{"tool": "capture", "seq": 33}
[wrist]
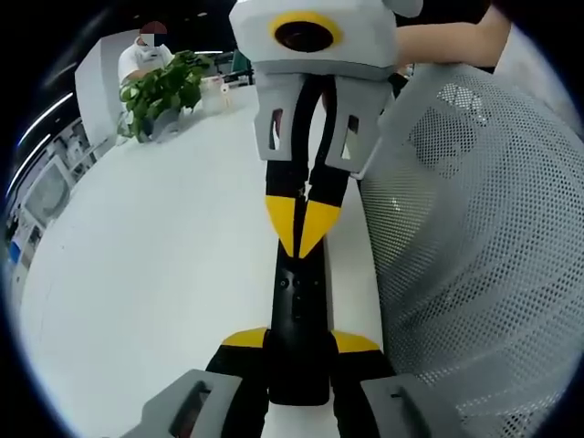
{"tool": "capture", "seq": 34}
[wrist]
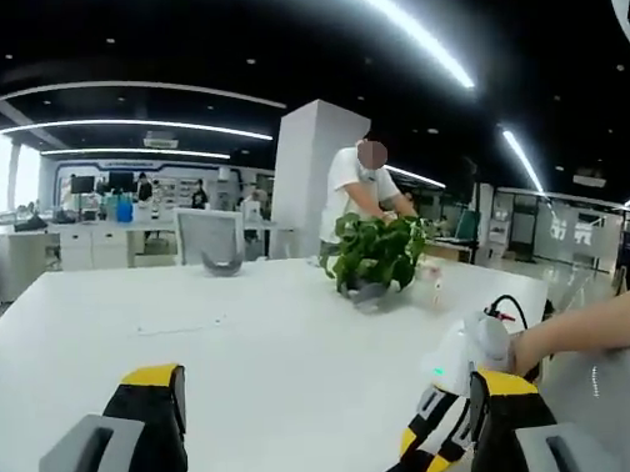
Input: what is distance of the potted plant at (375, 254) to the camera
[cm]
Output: 82.5 cm
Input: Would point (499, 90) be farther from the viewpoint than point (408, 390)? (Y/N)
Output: Y
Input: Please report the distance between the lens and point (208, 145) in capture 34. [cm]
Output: 491.6 cm
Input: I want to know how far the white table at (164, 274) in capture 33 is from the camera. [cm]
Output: 15.3 cm
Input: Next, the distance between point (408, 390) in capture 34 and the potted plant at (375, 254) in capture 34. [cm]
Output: 49.9 cm
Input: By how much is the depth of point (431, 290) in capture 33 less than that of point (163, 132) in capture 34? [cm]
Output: 436.3 cm
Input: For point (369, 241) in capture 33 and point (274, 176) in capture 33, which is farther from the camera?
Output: point (369, 241) in capture 33
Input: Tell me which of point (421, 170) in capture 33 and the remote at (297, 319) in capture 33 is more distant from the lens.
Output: point (421, 170) in capture 33
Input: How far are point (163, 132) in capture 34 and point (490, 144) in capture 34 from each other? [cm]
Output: 620.5 cm
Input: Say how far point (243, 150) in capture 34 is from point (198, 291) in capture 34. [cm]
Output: 484.0 cm
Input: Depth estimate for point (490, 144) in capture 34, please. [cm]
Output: 357.8 cm
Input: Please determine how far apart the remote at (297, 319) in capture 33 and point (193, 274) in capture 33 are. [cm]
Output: 10.5 cm
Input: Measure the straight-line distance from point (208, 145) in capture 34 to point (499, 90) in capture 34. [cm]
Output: 513.2 cm
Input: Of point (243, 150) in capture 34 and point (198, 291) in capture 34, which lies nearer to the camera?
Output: point (198, 291) in capture 34
